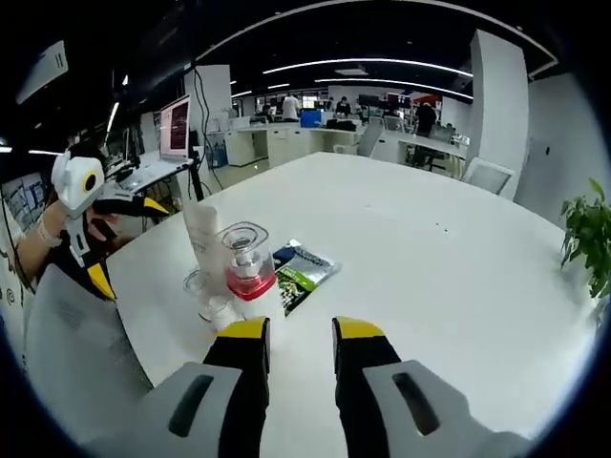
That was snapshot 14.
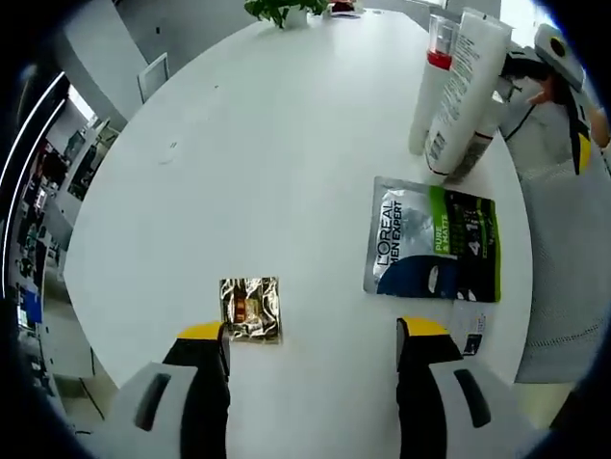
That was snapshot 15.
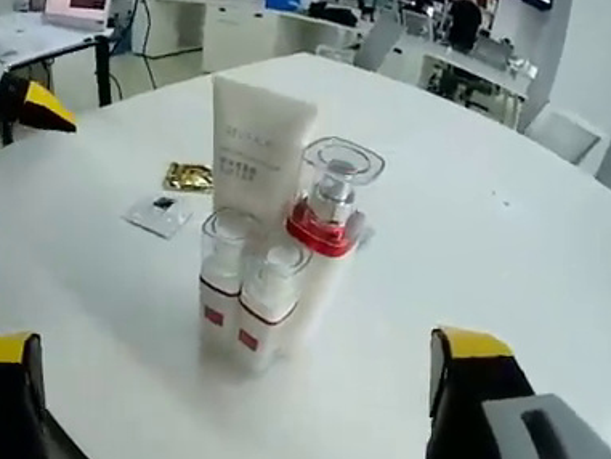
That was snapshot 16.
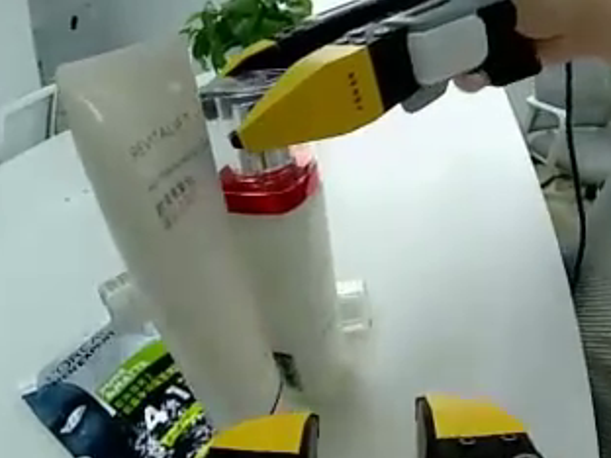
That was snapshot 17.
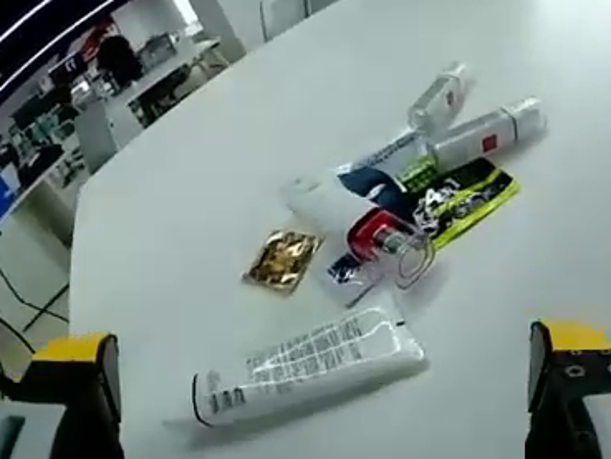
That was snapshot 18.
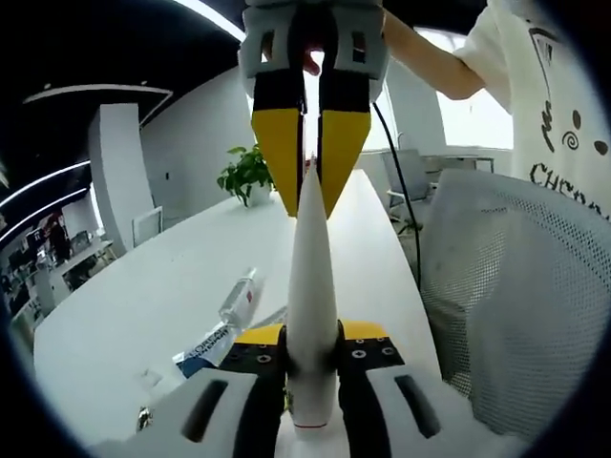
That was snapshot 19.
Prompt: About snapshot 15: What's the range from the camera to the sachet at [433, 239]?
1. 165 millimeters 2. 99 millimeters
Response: 1

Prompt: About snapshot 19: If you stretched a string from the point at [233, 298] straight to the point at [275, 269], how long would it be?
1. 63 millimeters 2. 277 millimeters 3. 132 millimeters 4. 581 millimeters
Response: 3

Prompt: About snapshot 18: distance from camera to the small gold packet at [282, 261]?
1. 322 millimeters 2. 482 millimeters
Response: 1

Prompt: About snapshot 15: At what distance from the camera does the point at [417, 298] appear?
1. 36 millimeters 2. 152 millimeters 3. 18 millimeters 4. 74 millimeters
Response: 2

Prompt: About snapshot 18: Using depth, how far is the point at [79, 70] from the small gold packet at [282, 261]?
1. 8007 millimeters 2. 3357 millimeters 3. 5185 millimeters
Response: 3

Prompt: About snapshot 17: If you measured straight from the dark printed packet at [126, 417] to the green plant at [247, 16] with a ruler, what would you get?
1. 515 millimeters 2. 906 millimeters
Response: 2

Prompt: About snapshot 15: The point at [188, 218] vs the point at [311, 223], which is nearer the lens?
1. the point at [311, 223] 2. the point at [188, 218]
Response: 1

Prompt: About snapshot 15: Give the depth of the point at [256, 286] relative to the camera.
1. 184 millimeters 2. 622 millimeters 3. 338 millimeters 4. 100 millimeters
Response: 1

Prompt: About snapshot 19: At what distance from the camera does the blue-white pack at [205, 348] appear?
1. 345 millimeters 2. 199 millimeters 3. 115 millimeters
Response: 2

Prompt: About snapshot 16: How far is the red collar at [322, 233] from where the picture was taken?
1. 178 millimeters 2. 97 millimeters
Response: 1

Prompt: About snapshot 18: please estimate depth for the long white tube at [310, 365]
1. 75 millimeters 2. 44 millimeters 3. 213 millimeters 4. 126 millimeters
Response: 3

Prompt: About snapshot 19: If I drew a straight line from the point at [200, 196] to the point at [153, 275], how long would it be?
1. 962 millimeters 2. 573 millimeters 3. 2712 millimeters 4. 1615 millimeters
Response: 3

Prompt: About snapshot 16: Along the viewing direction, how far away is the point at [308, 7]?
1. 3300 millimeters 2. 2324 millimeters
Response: 2

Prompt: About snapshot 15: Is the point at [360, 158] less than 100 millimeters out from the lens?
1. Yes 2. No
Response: 2

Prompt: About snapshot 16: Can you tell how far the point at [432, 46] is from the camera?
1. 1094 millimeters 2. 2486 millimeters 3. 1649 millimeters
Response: 2

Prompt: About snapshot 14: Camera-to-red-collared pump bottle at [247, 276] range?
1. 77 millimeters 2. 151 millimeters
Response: 2

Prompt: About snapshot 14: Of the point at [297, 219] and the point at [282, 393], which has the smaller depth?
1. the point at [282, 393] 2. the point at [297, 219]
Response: 1

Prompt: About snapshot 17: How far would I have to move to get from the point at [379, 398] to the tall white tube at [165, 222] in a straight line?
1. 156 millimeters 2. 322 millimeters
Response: 1

